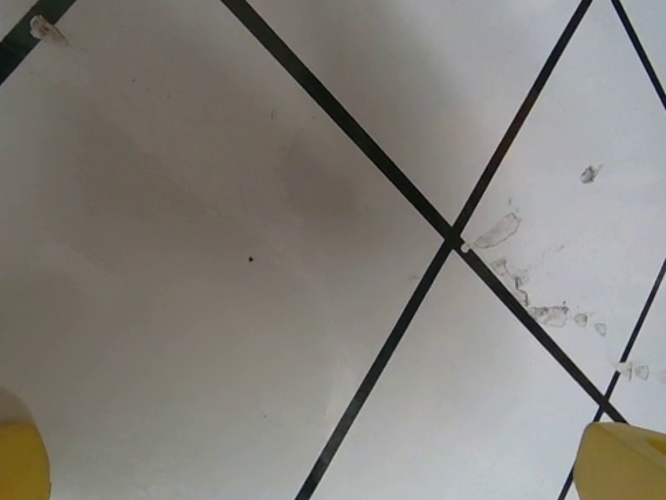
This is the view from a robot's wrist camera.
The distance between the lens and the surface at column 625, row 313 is 20 cm.
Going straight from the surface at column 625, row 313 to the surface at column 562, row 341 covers 4 cm.
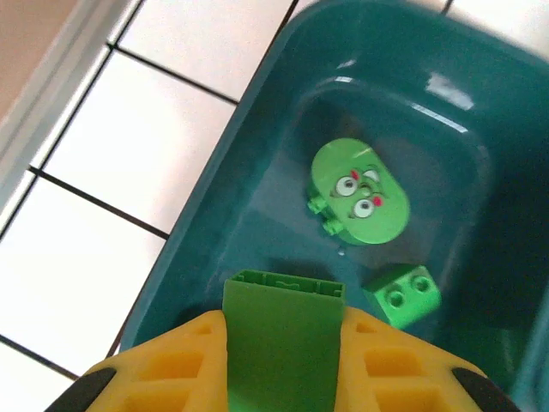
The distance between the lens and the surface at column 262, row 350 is 8 cm.
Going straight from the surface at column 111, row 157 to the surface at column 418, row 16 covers 20 cm.
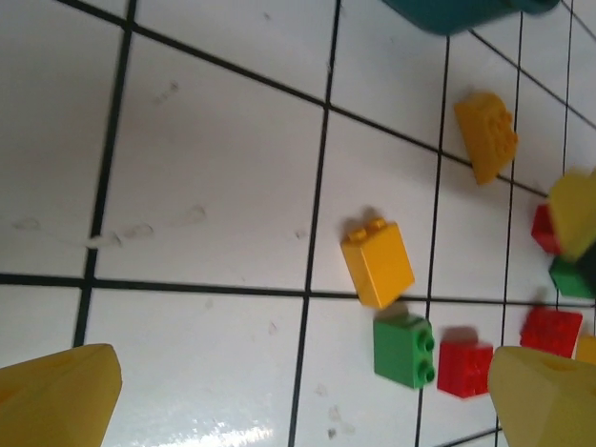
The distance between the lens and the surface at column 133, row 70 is 15 cm.
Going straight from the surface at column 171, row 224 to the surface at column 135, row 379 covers 6 cm.
